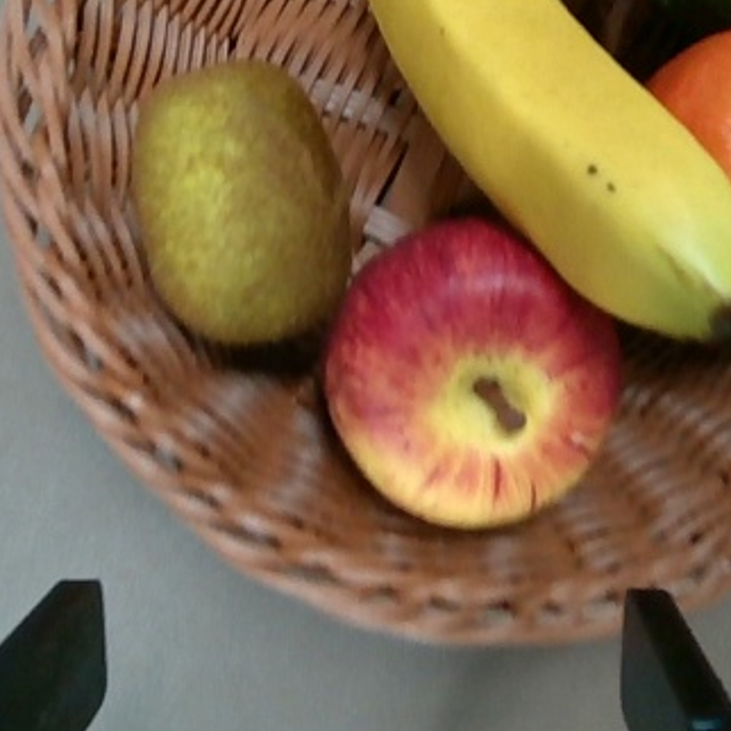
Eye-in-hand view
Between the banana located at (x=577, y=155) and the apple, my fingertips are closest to the apple.
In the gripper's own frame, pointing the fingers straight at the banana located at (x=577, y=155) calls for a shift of 4.2 cm to the right and 9.1 cm up.
